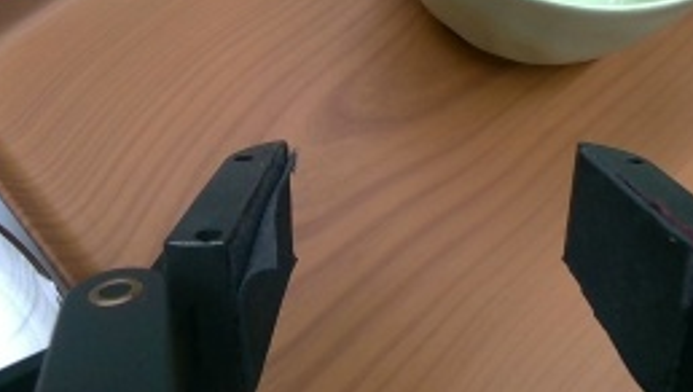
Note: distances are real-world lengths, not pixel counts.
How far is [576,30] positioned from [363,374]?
118mm

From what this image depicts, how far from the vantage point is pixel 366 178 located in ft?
0.652

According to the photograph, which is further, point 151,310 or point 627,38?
point 627,38

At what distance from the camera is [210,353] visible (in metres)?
0.078

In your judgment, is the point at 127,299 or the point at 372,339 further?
the point at 372,339

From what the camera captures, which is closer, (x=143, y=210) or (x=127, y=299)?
(x=127, y=299)

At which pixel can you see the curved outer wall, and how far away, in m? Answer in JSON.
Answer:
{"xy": [560, 25], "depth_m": 0.154}

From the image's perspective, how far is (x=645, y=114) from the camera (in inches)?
8.05

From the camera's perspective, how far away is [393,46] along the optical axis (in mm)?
214

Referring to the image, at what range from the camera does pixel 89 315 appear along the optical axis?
6.7cm

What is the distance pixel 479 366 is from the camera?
17.9 cm

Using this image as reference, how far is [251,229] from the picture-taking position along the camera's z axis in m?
0.081

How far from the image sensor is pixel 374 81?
8.27 inches

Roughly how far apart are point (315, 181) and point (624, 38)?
0.348 feet

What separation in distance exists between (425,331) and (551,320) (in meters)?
0.040

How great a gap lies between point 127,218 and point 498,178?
0.410ft

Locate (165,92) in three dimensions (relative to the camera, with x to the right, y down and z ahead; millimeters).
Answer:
(-65, -37, 211)

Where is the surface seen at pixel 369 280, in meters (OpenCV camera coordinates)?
(0.008, 0.027, 0.188)
